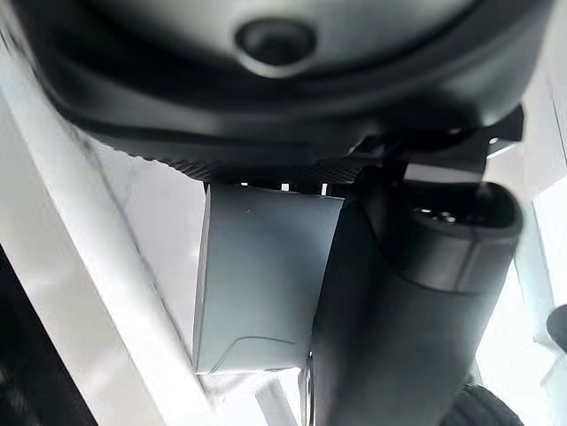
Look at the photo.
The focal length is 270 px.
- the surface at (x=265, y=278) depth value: 9.3 cm.
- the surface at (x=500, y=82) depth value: 4.6 cm.
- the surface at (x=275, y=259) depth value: 9.3 cm.
